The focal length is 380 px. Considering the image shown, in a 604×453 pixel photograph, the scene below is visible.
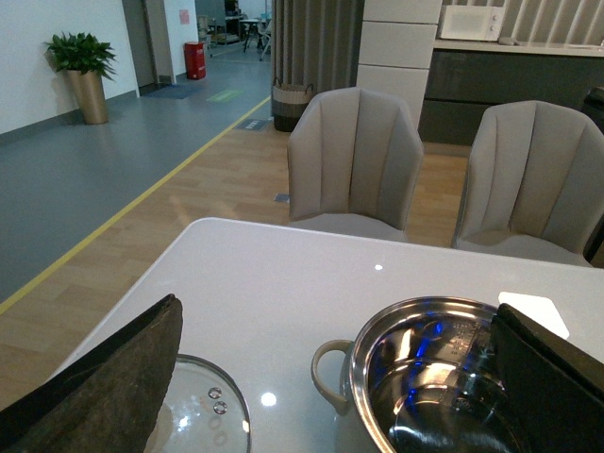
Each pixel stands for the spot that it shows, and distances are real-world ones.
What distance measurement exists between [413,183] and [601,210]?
600mm

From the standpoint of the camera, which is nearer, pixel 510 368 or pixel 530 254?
pixel 510 368

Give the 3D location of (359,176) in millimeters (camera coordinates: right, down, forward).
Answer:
(225, -216, 1474)

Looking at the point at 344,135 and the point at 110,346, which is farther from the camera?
the point at 344,135

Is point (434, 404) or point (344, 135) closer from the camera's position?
point (434, 404)

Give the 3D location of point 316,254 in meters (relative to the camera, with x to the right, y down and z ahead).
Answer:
(0.031, 0.044, 0.764)

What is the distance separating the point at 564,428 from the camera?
0.250ft

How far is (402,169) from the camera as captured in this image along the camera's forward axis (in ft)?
4.396

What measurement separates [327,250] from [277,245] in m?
0.104

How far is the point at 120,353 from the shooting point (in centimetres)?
7.4

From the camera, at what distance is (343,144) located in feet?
4.656

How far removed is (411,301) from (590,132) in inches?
47.66

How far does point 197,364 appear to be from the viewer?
20.07 inches

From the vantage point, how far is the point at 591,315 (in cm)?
63.6

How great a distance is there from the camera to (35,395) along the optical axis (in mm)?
64

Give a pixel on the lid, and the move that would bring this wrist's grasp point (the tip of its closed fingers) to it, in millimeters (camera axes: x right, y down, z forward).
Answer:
(203,415), offset (-128, 201, 353)

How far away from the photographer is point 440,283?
2.283ft

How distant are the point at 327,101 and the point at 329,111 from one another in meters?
0.038

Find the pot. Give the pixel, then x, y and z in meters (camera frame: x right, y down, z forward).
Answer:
[437,302], at (0.155, 0.080, 0.429)
